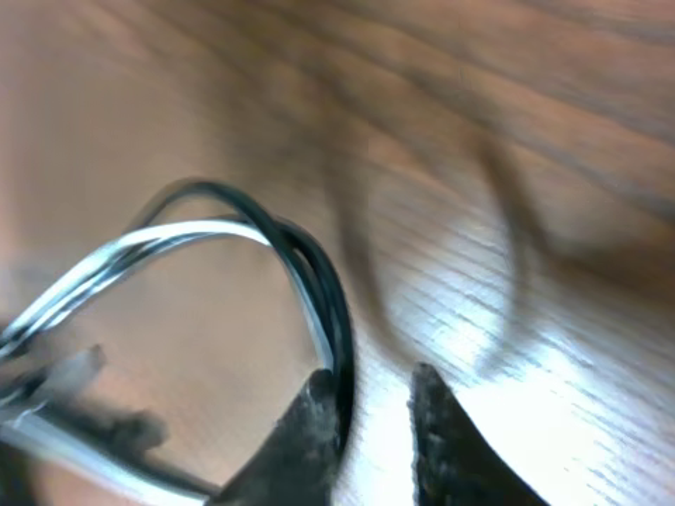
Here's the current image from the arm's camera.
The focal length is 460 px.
Of the two, the spot at (38, 167) and the spot at (241, 69), the farther is the spot at (38, 167).
The picture puts the spot at (551, 47) at a depth of 11.2 centimeters.
From where the picture was taken, the spot at (637, 235) is about 10.2 centimeters away.
The estimated distance from the spot at (38, 167) to the spot at (551, 47) is 38.2 centimeters.
The spot at (589, 229) lies at a distance from the spot at (637, 235) of about 1.0 centimeters.
